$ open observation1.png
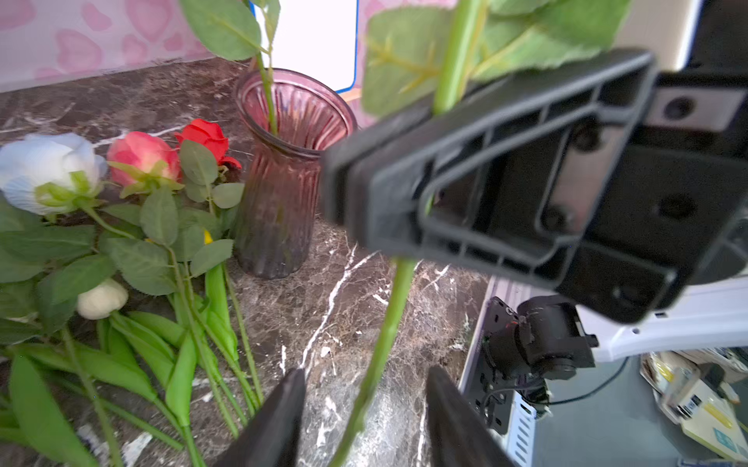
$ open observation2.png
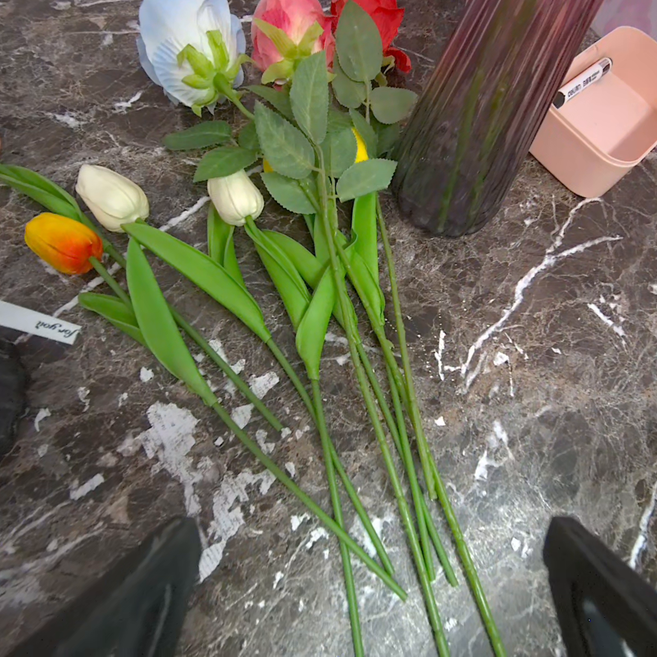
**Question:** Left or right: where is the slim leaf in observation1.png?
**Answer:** Left

